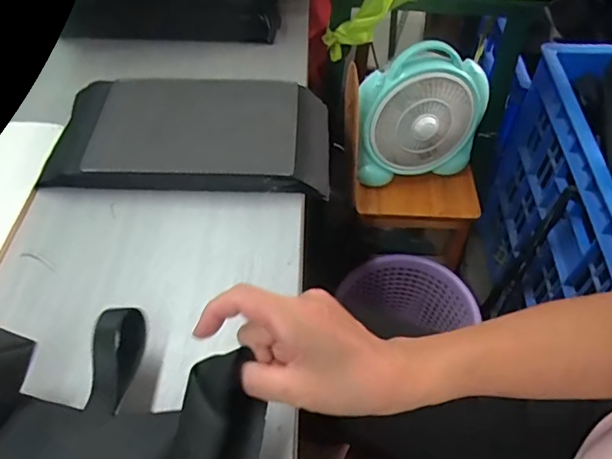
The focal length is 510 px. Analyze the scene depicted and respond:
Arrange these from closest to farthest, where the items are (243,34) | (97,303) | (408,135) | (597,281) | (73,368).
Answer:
(73,368), (97,303), (243,34), (597,281), (408,135)

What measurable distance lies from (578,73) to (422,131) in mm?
325

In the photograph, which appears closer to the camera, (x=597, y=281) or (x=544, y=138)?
(x=597, y=281)

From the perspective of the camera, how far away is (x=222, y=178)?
517mm

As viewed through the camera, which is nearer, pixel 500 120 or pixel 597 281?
pixel 597 281

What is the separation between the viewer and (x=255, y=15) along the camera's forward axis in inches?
25.83

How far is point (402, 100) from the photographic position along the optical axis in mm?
840

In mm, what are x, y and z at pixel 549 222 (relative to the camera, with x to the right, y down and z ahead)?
(414, -11, 860)

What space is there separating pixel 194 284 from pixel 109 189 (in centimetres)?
14.8

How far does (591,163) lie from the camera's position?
2.508 feet

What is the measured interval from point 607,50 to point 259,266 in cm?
80.1

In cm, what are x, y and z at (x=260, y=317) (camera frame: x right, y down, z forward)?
(-2.8, 5.5, 31.7)

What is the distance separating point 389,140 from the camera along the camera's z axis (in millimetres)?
897

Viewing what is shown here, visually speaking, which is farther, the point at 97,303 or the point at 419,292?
the point at 419,292

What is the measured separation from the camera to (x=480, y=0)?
757 mm

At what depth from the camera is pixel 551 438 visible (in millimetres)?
430

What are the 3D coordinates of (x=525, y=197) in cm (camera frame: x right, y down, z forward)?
(44.3, -6.5, 102.5)

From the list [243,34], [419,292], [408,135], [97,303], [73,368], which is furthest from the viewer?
[419,292]

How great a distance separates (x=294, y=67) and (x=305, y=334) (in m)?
0.508

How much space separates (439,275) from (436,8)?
48.6 centimetres

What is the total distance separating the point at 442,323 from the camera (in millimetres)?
1013

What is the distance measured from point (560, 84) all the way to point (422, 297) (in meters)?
0.458

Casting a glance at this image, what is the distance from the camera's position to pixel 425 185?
0.925 m
